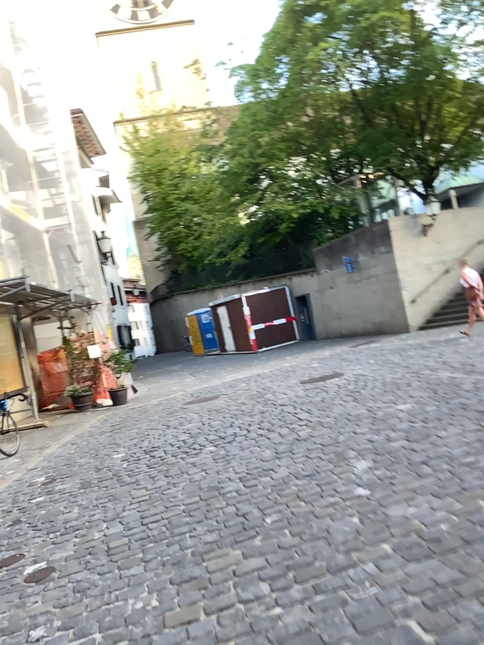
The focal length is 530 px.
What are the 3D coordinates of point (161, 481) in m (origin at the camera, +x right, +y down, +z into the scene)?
(-0.70, 1.45, 4.69)

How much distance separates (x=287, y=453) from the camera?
15.6 ft

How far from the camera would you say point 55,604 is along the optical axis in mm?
2867

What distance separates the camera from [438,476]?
11.4 feet

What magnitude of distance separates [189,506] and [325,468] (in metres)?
1.07

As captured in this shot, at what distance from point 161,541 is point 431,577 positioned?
1.73 m

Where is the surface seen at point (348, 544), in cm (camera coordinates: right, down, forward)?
(56, 120, 280)

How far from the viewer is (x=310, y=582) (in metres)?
2.51

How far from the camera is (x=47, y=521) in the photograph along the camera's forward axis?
427 centimetres

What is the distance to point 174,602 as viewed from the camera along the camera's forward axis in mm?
2629

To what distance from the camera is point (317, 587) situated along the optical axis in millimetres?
2455

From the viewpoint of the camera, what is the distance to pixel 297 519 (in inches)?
129

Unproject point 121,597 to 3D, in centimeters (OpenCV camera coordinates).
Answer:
(-63, 147, 280)

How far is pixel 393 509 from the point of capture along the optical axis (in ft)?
10.2
